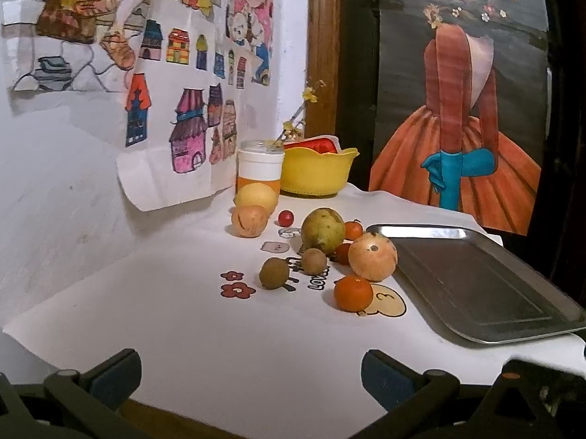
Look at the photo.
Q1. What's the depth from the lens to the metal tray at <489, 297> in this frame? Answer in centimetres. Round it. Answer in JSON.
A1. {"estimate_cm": 31}

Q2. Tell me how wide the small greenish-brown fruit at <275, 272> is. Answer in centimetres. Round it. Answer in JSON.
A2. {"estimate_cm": 3}

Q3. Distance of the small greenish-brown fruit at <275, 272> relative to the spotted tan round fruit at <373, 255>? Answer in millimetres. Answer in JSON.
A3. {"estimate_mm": 101}

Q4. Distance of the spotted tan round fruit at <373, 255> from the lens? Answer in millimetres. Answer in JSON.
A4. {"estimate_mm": 325}

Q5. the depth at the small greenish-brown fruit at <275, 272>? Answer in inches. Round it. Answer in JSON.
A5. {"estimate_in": 12}

